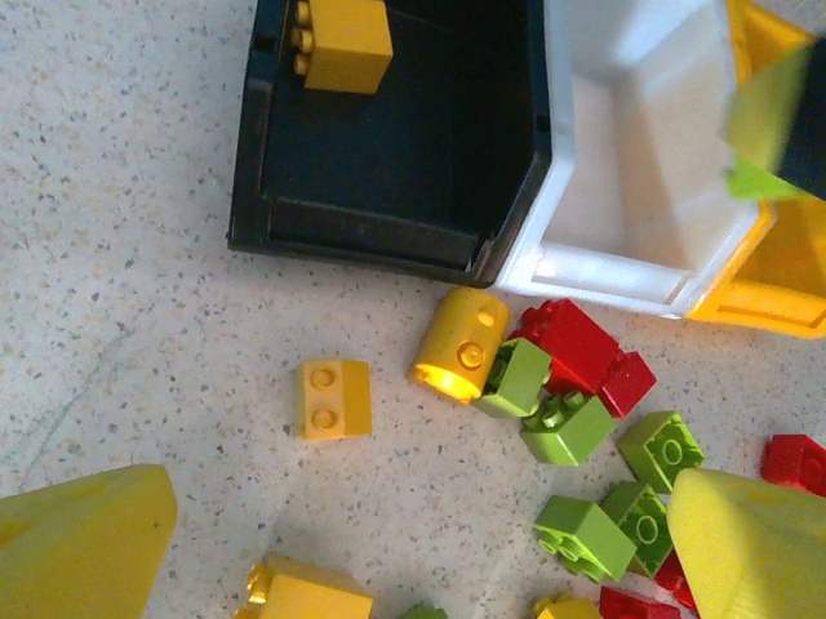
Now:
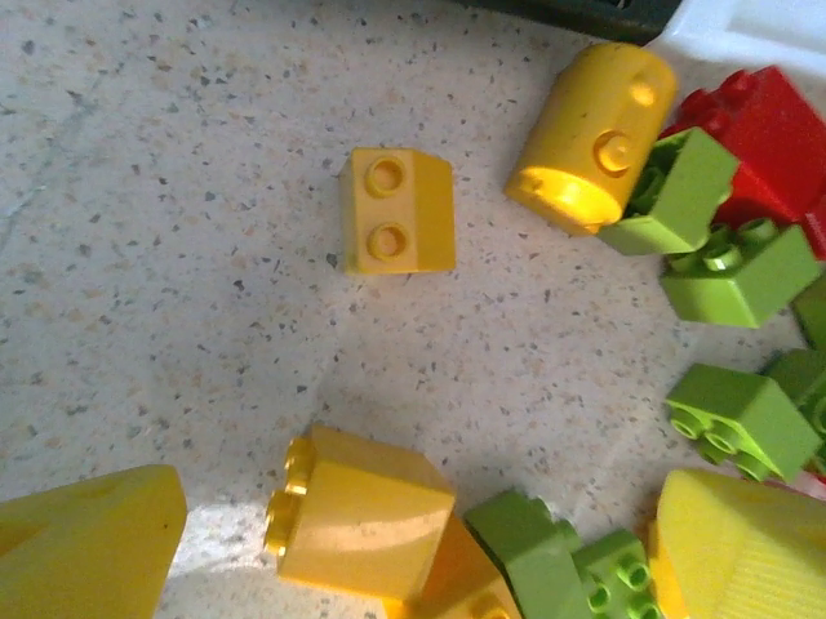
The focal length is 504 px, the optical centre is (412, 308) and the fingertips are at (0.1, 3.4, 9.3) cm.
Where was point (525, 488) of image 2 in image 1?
[431, 601]
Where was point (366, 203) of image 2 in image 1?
[312, 393]
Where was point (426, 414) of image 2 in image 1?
[354, 543]
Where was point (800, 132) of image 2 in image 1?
[588, 336]
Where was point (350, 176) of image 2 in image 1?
[301, 375]
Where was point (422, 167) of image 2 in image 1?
[348, 370]
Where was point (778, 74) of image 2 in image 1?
[570, 302]
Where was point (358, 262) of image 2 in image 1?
[305, 431]
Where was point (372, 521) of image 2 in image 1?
out of view
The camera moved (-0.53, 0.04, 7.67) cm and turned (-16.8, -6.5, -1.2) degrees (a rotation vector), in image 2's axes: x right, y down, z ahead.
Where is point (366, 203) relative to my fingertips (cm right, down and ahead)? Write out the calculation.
Match in image 1: (312, 393)
Lens distortion: small
With the camera's turn undone = (312, 393) rotated by (16.8, 6.5, 1.2) degrees = (371, 242)
Parallax in y = 242 - 203 = 39 px
Pixels from centre = 242 - 308 = -66 px
Depth = (focal length * move down - pixels from centre * move ahead) / parallax = (504 * 0.04 - (-66) * 7.67) / 39 = (20.16 - (-506.22)) / 39 = 526.38 / 39 = 13.5 cm
Right of the camera = (x - centre x) * depth / focal length = (366 - 412) * 13.5 / 504 = -1.2 cm
Down from the camera = (y - centre y) * depth / focal length = (203 - 308) * 13.5 / 504 = -2.8 cm
From the fingertips = (right, down, depth) - fingertips = (-1.2, -2.8, 13.5) - (0.1, 3.4, 9.3) = (-1.3, -6.2, 4.2) cm
Would the fingertips close on that exact spot? no
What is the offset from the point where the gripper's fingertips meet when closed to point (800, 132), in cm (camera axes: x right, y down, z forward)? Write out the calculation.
Match in image 1: (588, 336)
Lens distortion: small
With the camera's turn undone = (588, 336) rotated by (16.8, 6.5, 1.2) degrees = (662, 188)
Parallax in x = 662 - 800 = -138 px
Pixels from centre = 662 - 412 = 250 px
Depth = (focal length * move right - pixels from centre * move ahead) / parallax = (504 * (-0.53) - 250 * 7.67) / (-138) = (-267.12 - 1917.5) / (-138) = -2184.62 / (-138) = 15.8 cm
Right of the camera ≈ 12.3 cm
Down from the camera ≈ -5.7 cm
From the fingertips = (right, down, depth) - fingertips = (12.3, -5.7, 15.8) - (0.1, 3.4, 9.3) = (12.2, -9.1, 6.5) cm
Would the fingertips close on that exact spot? no
